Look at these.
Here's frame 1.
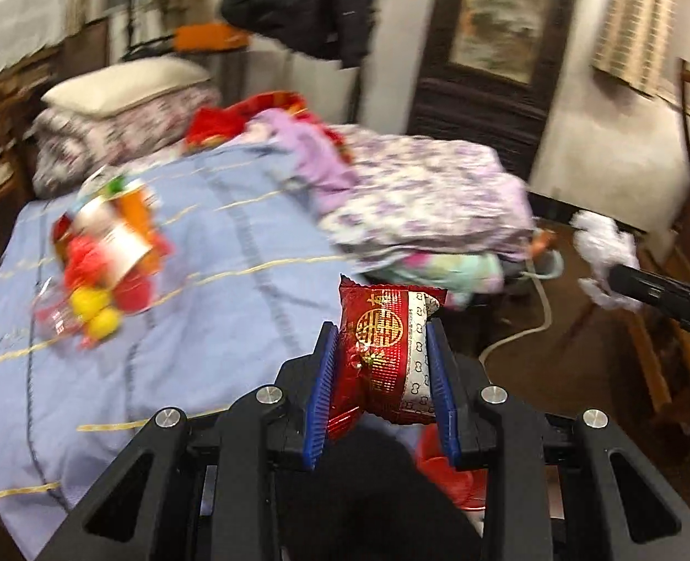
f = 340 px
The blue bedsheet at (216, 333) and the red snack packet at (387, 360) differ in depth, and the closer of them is the red snack packet.
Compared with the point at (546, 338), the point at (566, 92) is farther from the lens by 20.0 cm.
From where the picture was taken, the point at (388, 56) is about 134.9 cm away.
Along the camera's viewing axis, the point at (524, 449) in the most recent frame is 5.5 cm out.
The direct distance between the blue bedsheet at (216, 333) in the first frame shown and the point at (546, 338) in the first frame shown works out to 105.7 cm.
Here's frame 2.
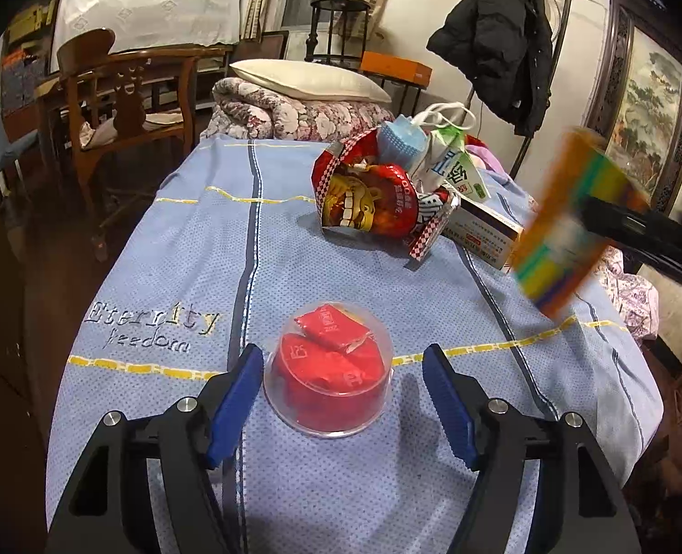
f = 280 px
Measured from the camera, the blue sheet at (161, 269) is 15.0 cm away.
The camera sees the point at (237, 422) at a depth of 7.8 cm.
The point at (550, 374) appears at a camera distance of 13.4 cm.
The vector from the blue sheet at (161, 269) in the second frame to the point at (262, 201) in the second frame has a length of 10.5 cm.
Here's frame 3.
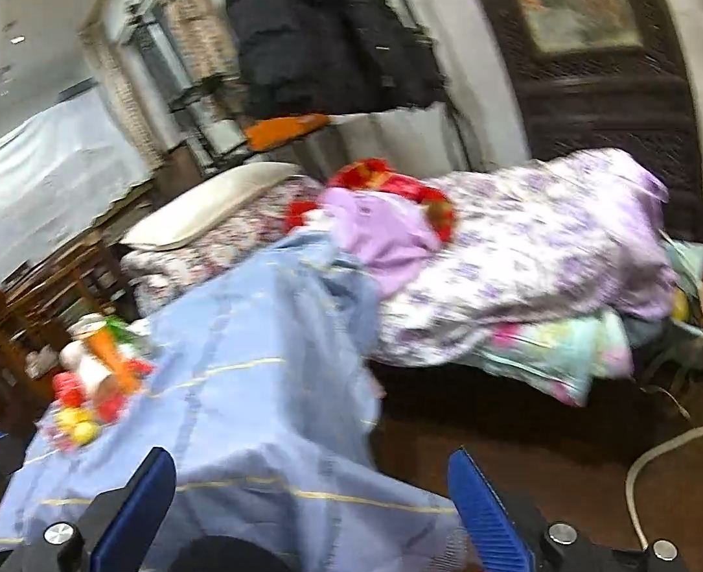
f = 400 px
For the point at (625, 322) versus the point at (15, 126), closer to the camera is the point at (625, 322).
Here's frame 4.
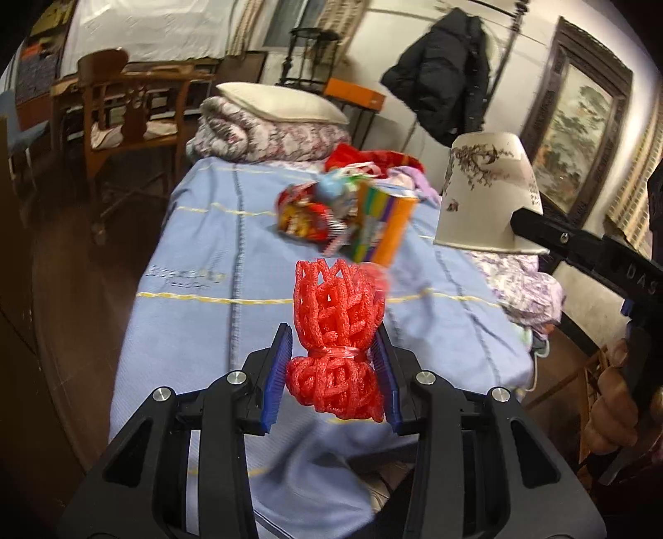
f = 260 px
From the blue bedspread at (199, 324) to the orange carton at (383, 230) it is 21.8 cm.
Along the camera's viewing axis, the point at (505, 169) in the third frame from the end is 123.6 cm out.
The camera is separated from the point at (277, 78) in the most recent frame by 190.4 cm.
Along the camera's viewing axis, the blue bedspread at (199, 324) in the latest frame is 19.7 cm out.
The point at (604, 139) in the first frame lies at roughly 124.7 cm from the camera.
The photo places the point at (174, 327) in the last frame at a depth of 18.4 cm.
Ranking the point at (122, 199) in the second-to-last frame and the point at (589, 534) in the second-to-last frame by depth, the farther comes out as the point at (122, 199) in the second-to-last frame.
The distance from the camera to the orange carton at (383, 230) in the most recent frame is 28.9 cm.
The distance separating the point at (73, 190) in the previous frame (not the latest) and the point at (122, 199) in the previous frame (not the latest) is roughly 46.3 cm.
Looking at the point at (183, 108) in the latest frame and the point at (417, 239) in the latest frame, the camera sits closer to the point at (417, 239) in the latest frame.
